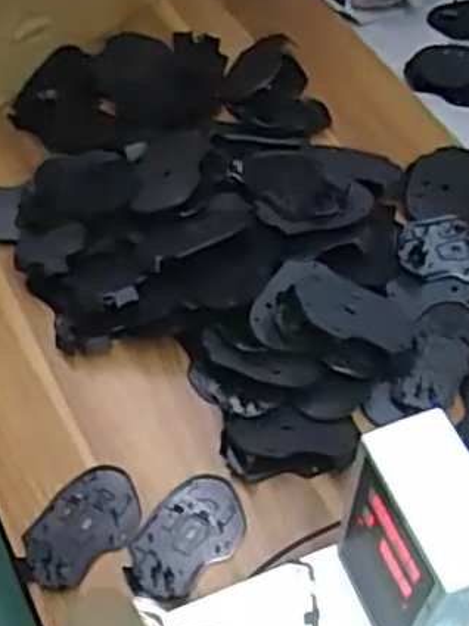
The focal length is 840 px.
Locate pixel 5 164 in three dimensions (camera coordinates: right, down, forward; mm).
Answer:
(-246, -157, 928)

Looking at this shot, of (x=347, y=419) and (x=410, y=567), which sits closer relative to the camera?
(x=410, y=567)

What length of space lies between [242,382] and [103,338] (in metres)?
0.140

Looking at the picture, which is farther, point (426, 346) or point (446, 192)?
point (446, 192)

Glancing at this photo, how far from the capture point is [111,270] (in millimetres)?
806

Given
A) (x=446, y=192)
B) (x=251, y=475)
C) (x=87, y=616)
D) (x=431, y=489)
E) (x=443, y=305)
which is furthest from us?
(x=446, y=192)

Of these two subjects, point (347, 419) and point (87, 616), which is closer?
point (87, 616)

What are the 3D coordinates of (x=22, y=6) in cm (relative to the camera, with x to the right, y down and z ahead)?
(-23.1, -33.0, 96.4)

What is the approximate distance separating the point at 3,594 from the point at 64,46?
0.635 m

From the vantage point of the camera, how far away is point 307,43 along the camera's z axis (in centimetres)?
110.2

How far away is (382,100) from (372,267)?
32.1 centimetres

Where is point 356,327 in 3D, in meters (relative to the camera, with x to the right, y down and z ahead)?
(0.108, 0.015, 0.745)

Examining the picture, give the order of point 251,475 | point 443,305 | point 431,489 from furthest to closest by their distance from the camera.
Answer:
point 443,305
point 251,475
point 431,489

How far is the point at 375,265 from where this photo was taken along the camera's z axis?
0.809 metres

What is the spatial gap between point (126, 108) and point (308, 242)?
316 mm

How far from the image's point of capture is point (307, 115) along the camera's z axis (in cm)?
97.3

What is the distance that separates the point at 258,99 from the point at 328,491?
1.628 feet

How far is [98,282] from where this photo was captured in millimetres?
789

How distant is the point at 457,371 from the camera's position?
74.8cm

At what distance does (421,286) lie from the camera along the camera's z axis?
2.655 ft

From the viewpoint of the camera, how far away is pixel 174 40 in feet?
3.525

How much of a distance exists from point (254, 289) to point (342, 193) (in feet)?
0.518

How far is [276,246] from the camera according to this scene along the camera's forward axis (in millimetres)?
803
